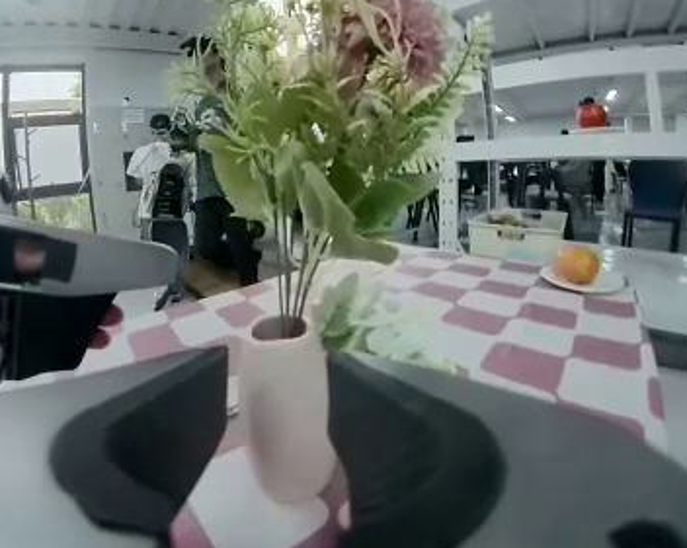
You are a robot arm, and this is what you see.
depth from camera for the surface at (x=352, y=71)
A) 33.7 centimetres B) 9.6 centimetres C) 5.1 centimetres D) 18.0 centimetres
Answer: B
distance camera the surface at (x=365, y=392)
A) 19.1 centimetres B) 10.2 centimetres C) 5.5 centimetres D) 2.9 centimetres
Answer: B
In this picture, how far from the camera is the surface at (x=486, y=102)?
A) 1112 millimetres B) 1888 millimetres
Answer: A
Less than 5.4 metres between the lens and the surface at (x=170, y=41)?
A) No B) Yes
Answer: B
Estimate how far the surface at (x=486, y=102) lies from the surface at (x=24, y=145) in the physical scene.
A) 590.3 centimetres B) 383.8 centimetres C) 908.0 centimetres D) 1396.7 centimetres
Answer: B
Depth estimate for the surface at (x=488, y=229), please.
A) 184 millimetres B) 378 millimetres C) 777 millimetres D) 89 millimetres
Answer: C
